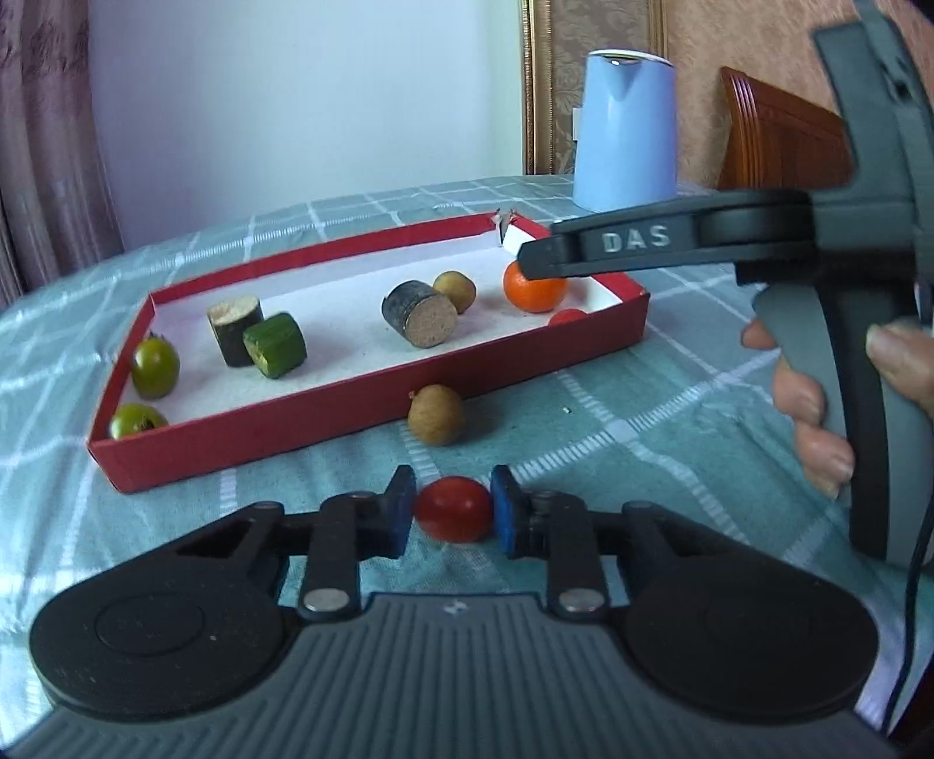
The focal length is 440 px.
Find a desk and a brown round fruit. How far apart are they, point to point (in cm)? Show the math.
Desk: at (642, 421), depth ≈ 20.1 cm
Brown round fruit: at (436, 414), depth ≈ 18.5 cm
Gap across the image ≈ 10.1 cm
Depth gap = 20.1 - 18.5 = 1.6 cm
Total distance = sqrt(gap across the image^2 + depth gap^2) = sqrt(10.1^2 + 1.6^2) = 10.2 cm
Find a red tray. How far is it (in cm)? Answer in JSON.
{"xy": [373, 402], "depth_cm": 19.5}
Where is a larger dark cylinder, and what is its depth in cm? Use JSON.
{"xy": [418, 313], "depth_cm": 24.3}
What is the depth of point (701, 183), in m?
1.09
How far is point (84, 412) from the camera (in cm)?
21.2
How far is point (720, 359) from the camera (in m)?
0.24
